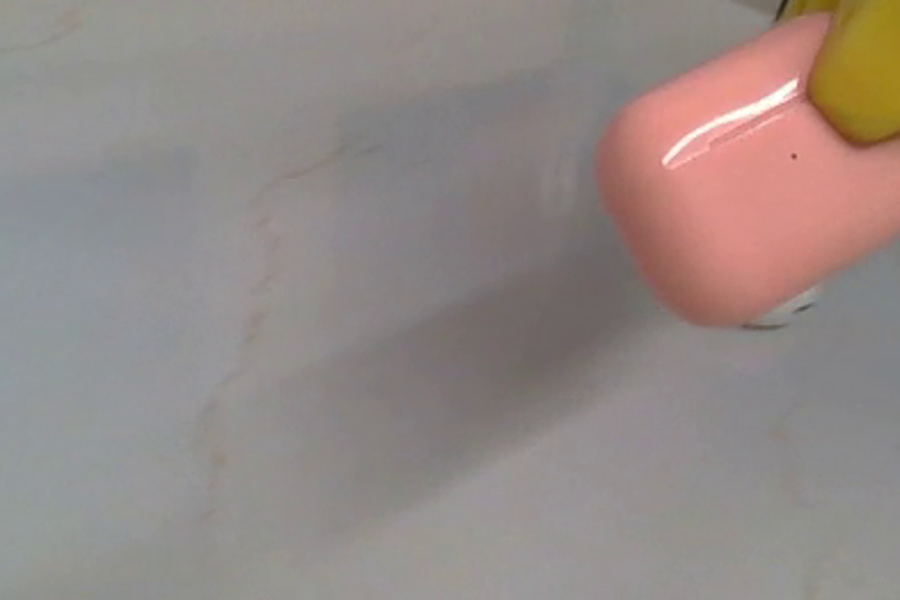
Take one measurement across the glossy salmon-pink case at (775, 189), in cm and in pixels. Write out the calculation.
Actual size ≈ 4.2 cm
Endpoints: (705, 65), (825, 276)
Size in the image = √((825 − 705)² + (276 − 65)²) = 243 px
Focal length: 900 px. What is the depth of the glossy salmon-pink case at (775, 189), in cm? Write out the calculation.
Depth = focal length × actual size ÷ size in the image = 900 × 4.2 ÷ 243 = 15.6 cm
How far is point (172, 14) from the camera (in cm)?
48.4
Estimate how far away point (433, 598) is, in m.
0.210
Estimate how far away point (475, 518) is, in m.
0.232
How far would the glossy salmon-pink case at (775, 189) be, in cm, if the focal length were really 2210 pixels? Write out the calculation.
Depth = focal length × actual size ÷ size in the image = 2210 × 4.2 ÷ 243 = 38.2 cm
